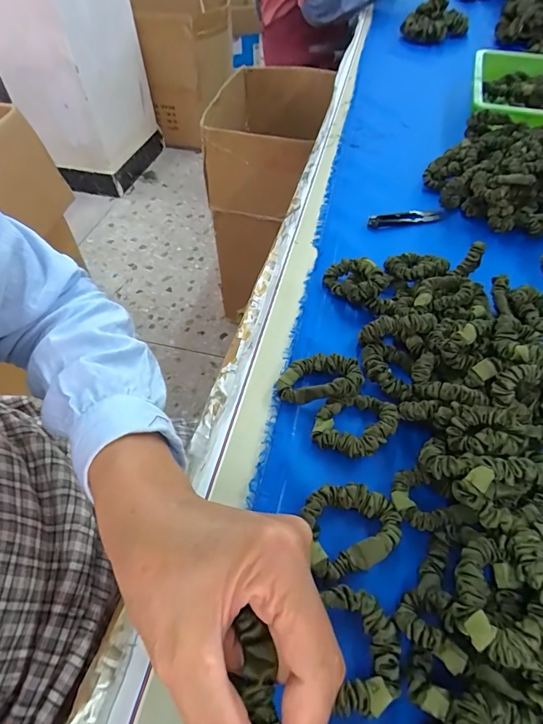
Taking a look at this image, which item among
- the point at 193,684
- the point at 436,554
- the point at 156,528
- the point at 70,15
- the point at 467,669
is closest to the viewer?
the point at 193,684

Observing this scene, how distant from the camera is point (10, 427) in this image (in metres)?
0.398

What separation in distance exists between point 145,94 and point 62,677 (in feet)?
6.845

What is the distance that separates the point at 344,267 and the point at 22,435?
359 mm

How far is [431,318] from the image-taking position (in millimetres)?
358

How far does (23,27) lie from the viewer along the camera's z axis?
1.281m

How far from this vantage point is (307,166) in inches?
22.24

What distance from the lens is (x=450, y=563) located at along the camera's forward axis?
0.872ft

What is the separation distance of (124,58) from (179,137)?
0.362 m

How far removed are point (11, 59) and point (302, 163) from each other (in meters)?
1.213

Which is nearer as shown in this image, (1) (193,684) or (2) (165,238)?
(1) (193,684)

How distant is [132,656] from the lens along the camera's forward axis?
23.8cm

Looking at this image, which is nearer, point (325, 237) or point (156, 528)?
point (156, 528)

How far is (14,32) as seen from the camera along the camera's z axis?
1.302m

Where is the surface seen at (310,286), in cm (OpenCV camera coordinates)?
(4.2, -8.2, 43.6)

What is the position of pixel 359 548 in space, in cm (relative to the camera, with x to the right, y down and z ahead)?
(5.8, 12.2, 27.0)

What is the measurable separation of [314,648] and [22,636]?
288mm

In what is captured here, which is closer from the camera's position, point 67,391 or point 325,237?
point 67,391

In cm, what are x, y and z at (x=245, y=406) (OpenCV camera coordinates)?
(-2.2, 3.7, 34.1)

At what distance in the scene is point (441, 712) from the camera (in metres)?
0.215

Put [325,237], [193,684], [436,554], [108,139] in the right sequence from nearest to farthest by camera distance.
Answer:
[193,684], [436,554], [325,237], [108,139]

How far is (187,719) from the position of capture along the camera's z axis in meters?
0.149

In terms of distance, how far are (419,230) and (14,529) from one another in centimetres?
52.3
